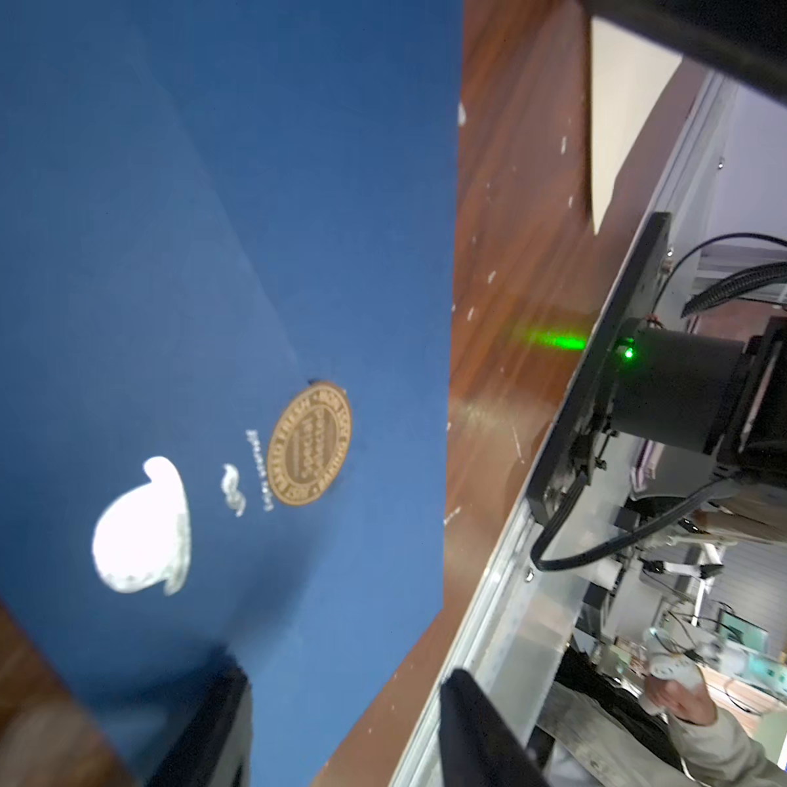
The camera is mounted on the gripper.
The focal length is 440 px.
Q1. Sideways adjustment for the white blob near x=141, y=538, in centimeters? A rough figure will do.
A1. 3 centimeters left

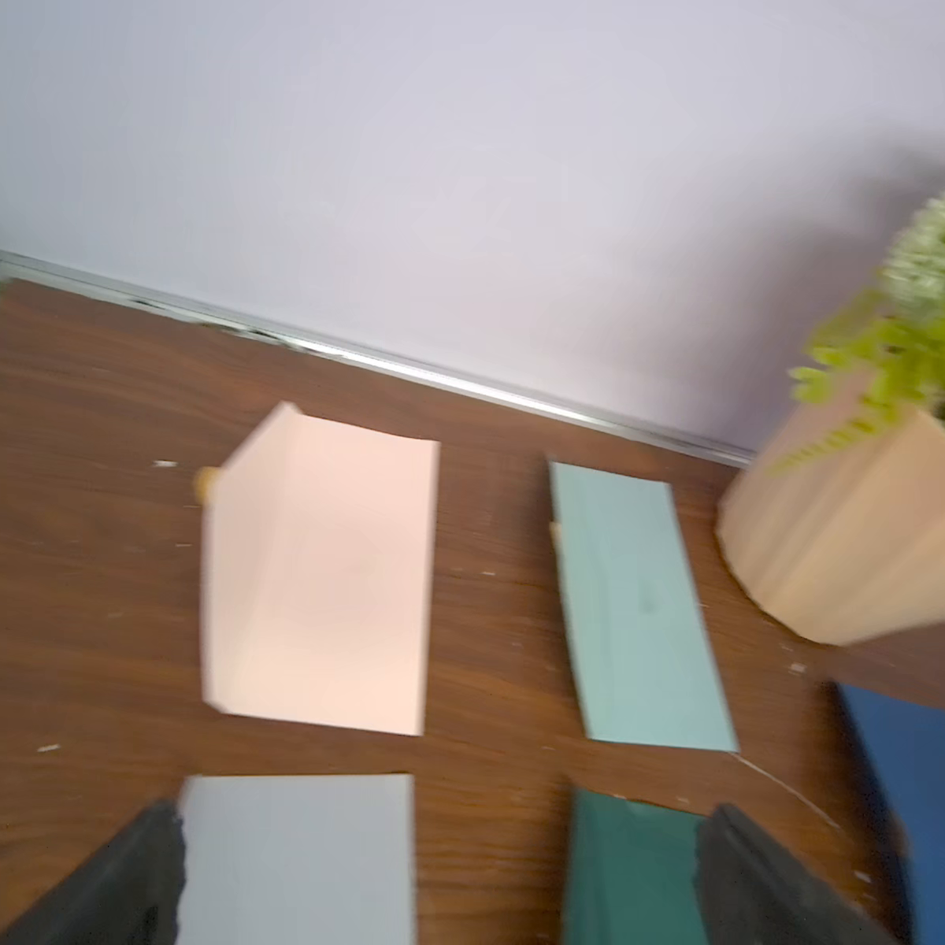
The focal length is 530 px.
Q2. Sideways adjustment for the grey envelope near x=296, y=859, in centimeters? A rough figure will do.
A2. 7 centimeters left

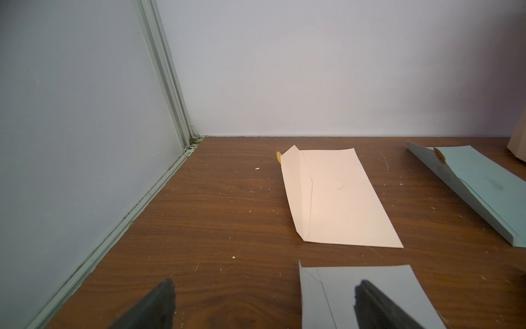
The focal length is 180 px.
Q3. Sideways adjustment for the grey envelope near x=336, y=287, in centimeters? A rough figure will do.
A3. 7 centimeters right

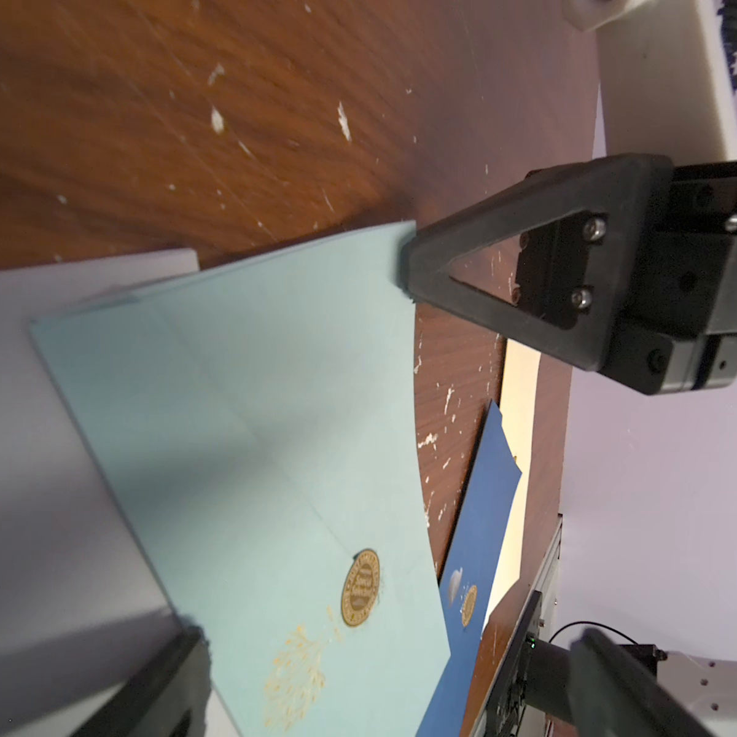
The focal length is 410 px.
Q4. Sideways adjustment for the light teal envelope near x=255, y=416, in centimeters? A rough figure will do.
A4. 3 centimeters left

